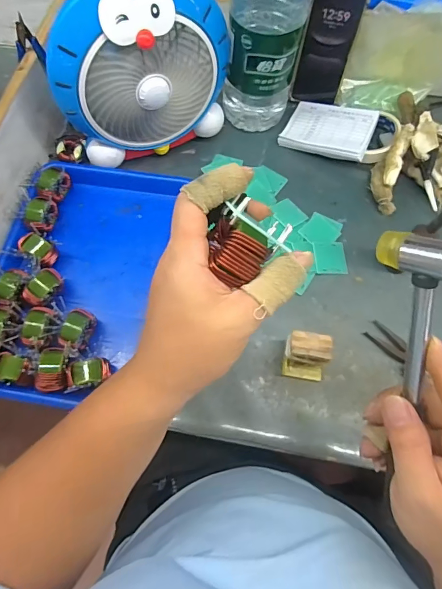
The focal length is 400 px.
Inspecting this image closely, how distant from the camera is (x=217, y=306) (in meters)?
0.25

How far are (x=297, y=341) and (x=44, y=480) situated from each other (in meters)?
0.29

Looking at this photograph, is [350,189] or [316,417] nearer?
[316,417]

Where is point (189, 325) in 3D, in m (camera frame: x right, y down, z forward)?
(-0.020, 0.018, 0.249)

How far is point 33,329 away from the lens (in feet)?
1.54

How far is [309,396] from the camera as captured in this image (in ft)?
1.62

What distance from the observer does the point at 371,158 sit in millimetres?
597

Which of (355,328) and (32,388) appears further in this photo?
(355,328)

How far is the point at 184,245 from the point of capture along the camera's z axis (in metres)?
0.25

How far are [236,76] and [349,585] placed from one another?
58.8 centimetres

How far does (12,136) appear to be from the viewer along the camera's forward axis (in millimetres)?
508

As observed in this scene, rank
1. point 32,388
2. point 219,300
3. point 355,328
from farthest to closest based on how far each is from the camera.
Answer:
point 355,328 > point 32,388 > point 219,300

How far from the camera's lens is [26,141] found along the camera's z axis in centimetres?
54.0

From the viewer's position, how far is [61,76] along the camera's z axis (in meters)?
0.45

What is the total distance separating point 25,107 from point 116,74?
0.15 metres

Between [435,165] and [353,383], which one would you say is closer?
[353,383]

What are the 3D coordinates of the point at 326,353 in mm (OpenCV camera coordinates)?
(119, 65, 464)

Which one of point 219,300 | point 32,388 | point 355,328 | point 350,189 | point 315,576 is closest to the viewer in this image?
point 219,300

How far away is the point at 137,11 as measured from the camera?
408mm

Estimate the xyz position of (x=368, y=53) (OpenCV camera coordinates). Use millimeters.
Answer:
(231, -378, 596)

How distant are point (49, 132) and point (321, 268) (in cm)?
46.5

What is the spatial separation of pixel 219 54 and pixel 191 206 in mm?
366

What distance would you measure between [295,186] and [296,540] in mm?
454
